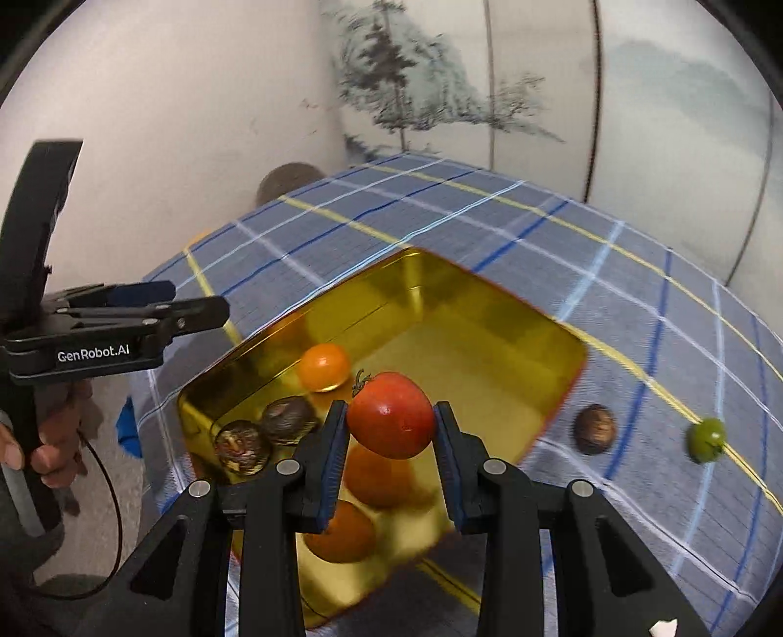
* **the red tomato width, estimated (mm):** 32
* **the red tomato/the small dark brown fruit at (593,423) farther from lens:** small dark brown fruit
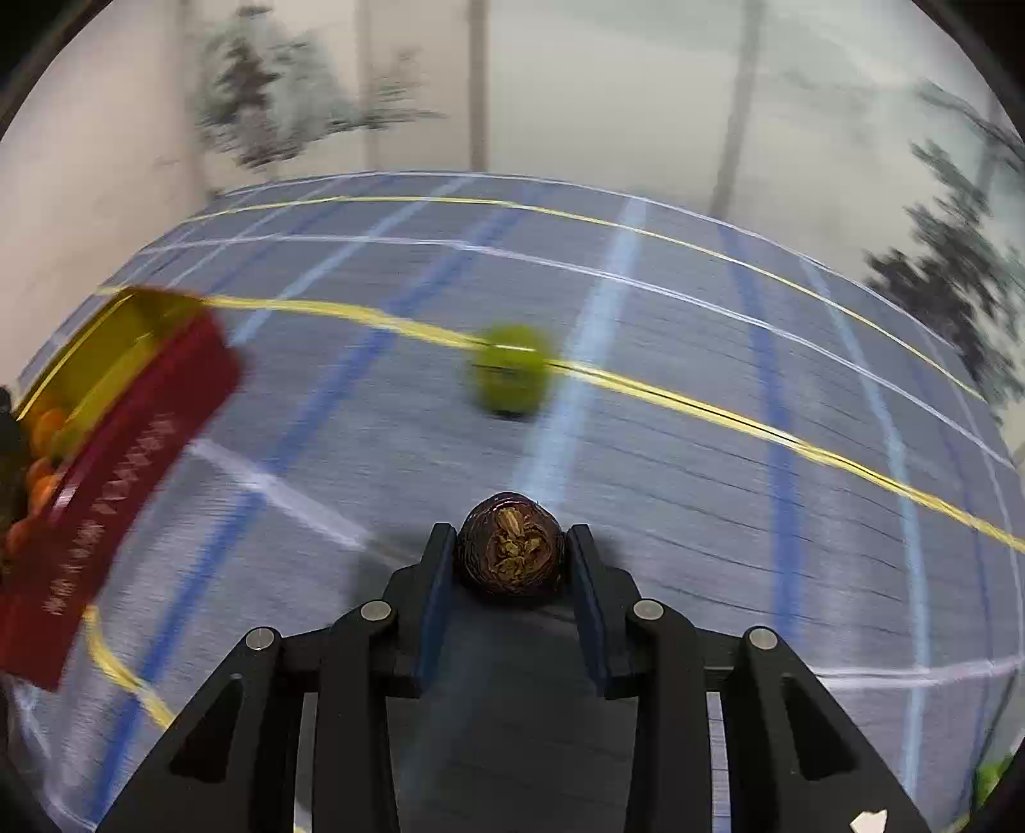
* **the green tomato at (510,362) width, estimated (mm):** 29
* **the small dark brown fruit at (510,542)/the green tomato at (510,362) farther from lens:** green tomato
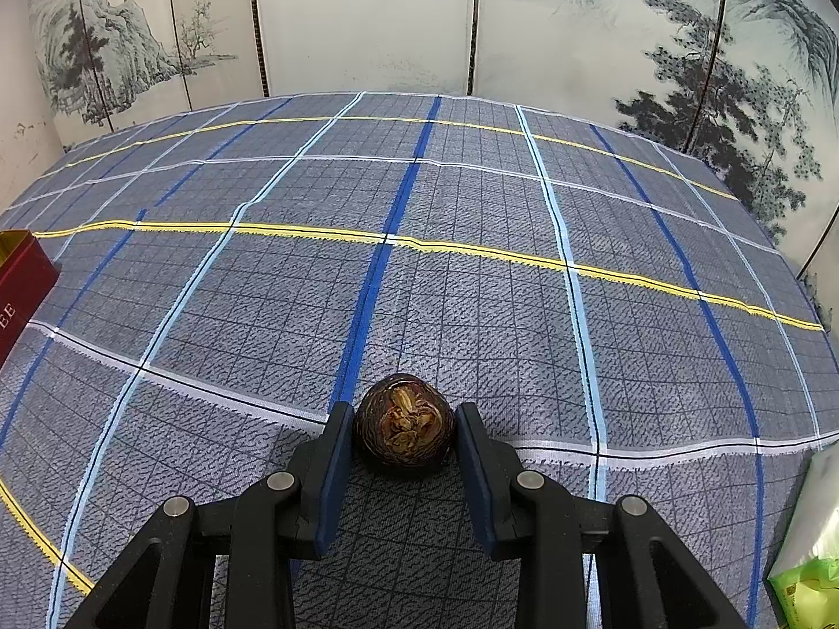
* **the small dark brown fruit width, estimated (mm):** 32
